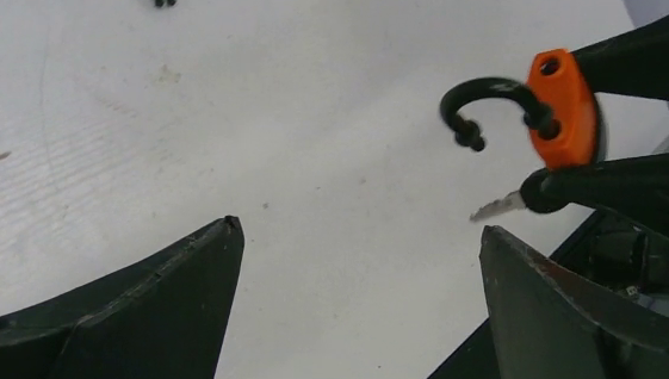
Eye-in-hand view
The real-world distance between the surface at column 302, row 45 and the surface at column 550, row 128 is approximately 12.6 in.
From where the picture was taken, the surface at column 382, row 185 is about 19.0 in away.
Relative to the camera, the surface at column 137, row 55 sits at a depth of 15.8 in.
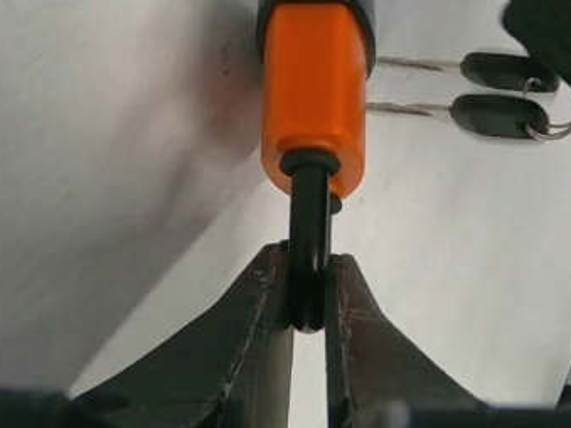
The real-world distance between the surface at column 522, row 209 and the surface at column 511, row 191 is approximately 0.9 in.
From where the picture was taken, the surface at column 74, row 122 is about 5.0 in away.
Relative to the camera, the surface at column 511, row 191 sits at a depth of 12.8 in.
